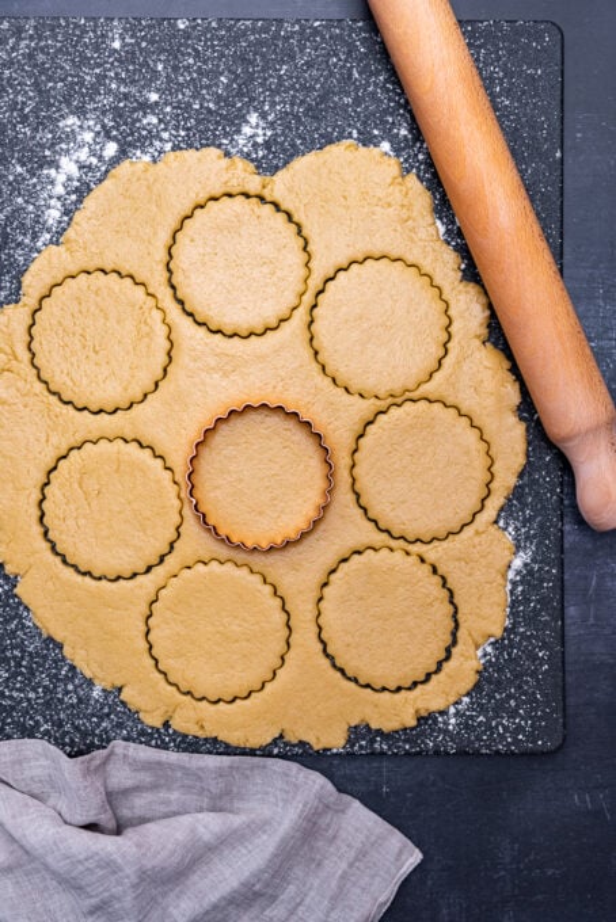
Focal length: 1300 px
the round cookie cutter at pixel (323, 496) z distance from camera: 28 inches
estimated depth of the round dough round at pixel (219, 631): 28 inches
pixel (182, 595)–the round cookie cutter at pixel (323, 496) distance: 4 inches
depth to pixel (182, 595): 28 inches
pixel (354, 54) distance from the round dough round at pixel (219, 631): 13 inches
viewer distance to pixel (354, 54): 28 inches
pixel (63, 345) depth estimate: 28 inches
